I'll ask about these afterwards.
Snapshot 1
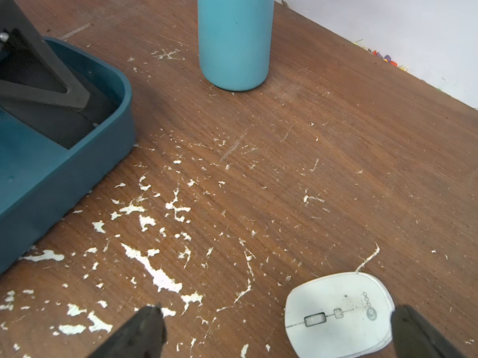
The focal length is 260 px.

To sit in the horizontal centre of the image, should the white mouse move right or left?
Left

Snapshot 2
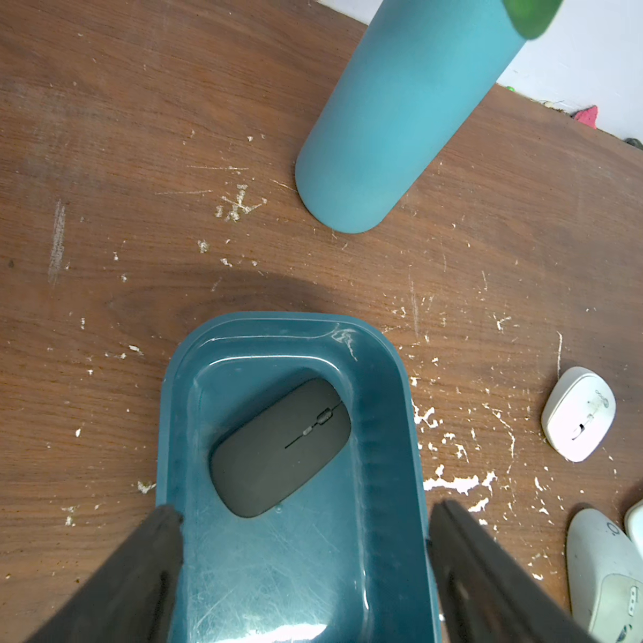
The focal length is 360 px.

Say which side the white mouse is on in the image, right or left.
Right

